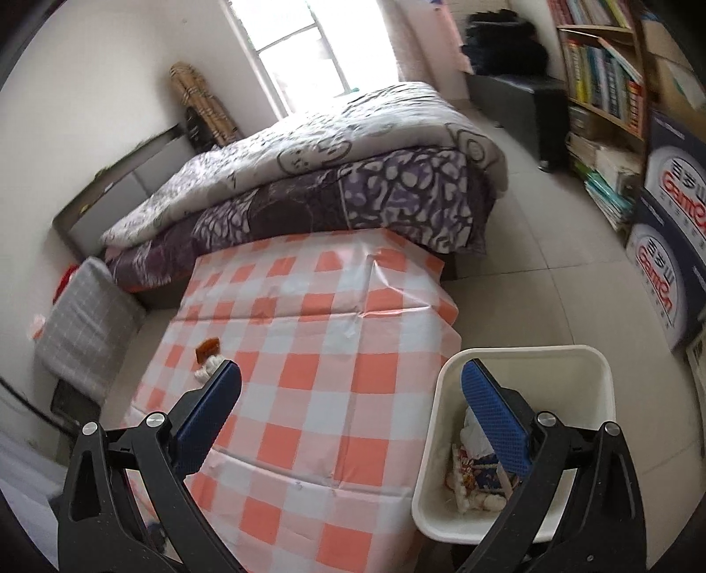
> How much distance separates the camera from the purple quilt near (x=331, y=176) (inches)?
23.0 in
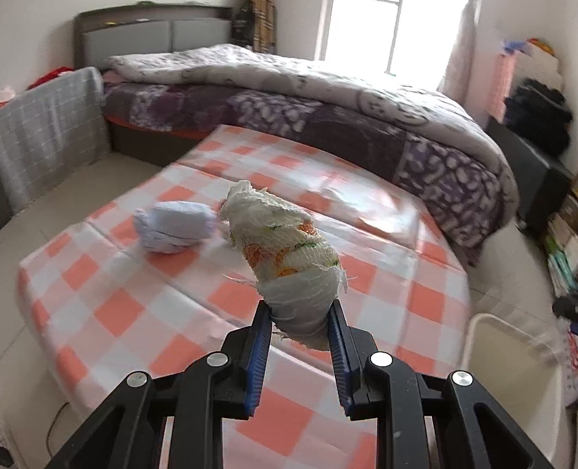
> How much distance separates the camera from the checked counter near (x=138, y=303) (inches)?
11.5 in
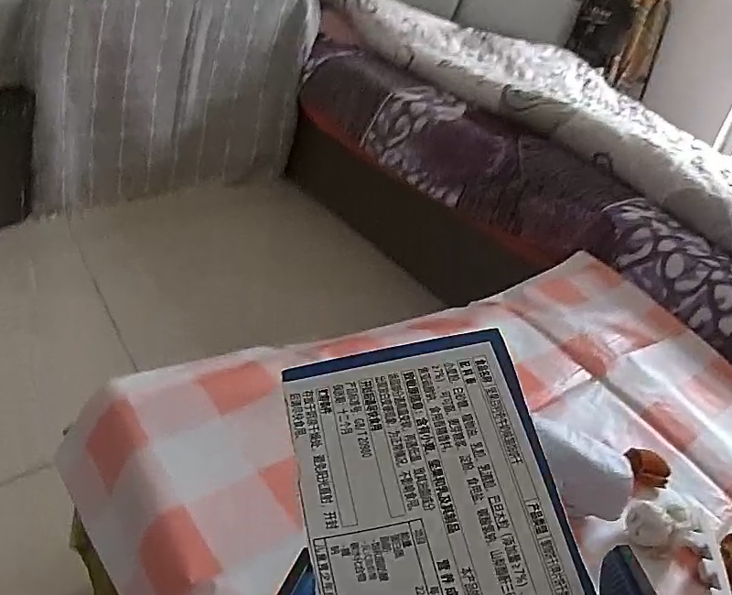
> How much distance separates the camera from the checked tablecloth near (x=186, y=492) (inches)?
13.4 in
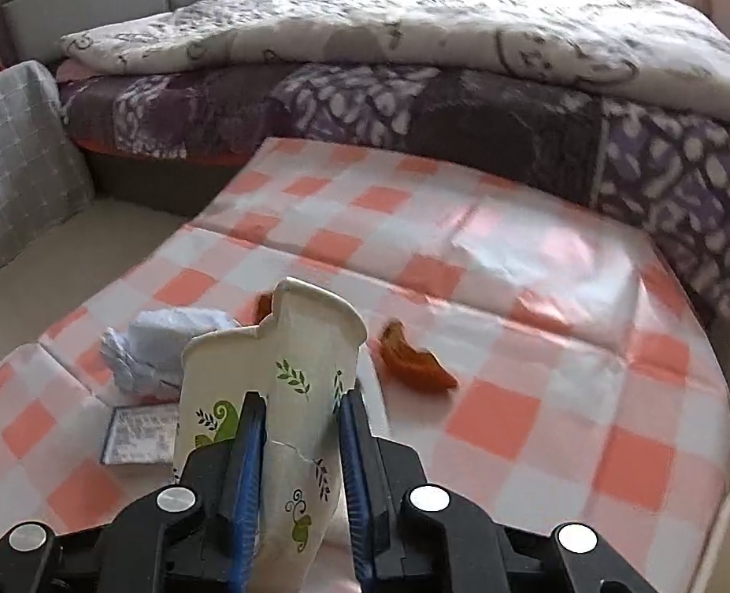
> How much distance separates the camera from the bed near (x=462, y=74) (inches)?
26.2 in
